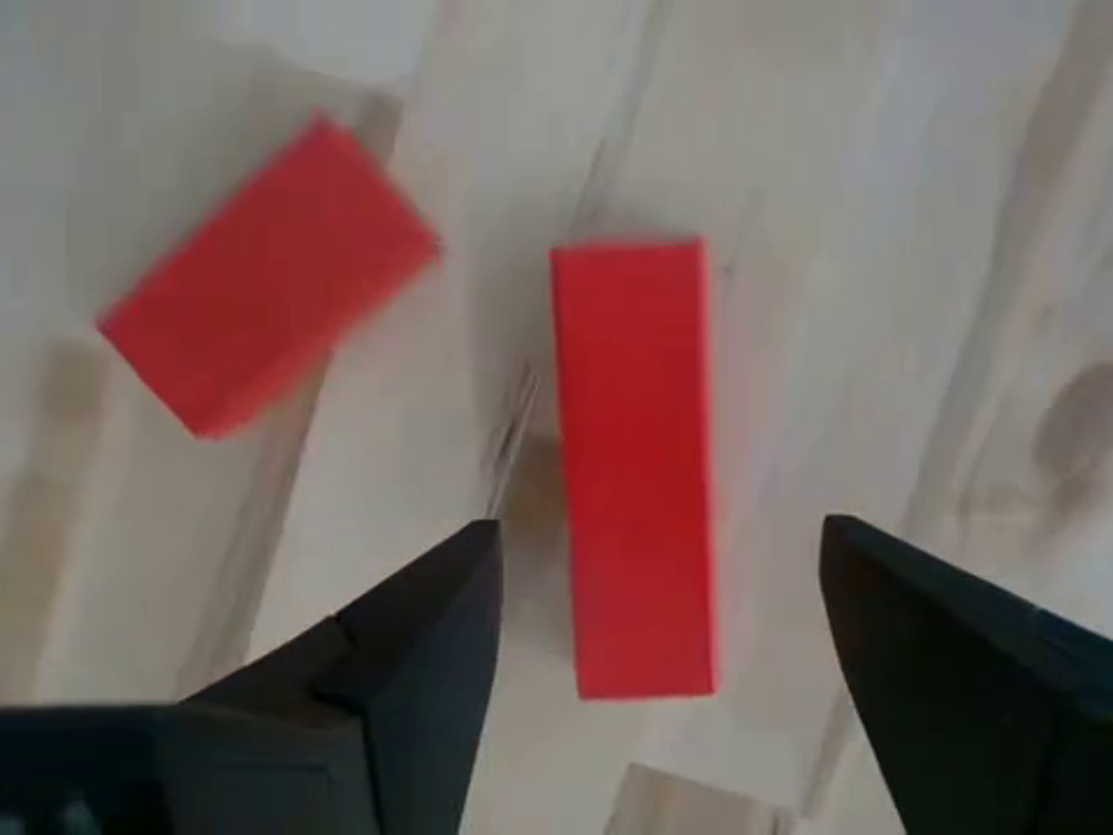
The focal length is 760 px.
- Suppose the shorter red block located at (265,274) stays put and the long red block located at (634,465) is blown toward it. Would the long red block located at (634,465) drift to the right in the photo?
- No
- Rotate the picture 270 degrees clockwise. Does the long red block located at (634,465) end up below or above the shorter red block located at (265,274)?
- Above
